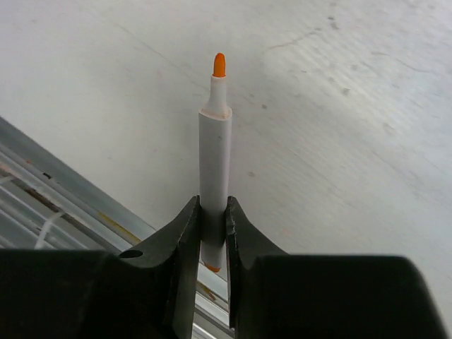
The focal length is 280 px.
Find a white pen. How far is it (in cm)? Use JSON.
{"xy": [215, 114], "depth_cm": 10.5}
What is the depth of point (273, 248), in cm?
8.2
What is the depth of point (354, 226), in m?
0.158
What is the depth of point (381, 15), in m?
0.129
